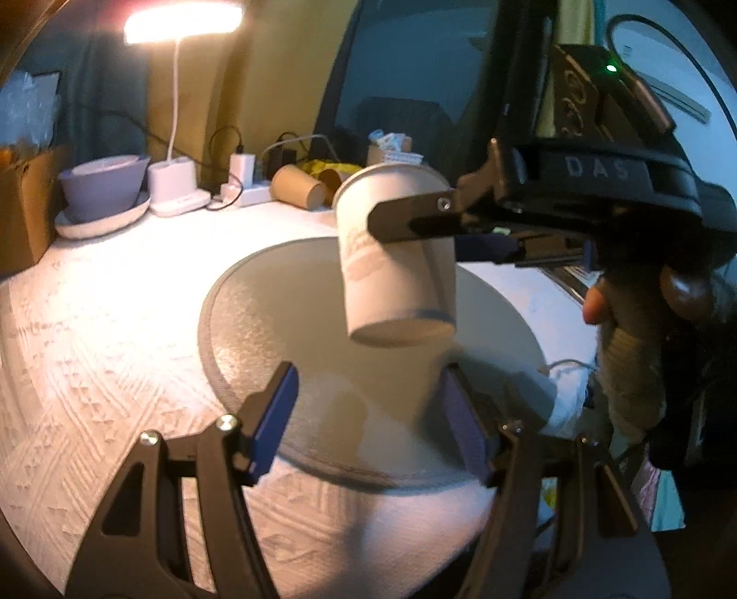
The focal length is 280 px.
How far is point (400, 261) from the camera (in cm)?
11.4
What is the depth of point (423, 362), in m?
0.198
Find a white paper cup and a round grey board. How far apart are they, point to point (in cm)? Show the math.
White paper cup: at (397, 288), depth: about 11.1 cm
Round grey board: at (367, 423), depth: about 14.9 cm
Gap in the image plane: about 7.5 cm
Depth gap = 14.9 - 11.1 = 3.8 cm
Distance = sqrt(gap in the image plane^2 + depth gap^2) = sqrt(7.5^2 + 3.8^2) = 8.4 cm
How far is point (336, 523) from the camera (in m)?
0.099
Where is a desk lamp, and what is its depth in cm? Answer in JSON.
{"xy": [172, 179], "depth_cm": 34.5}
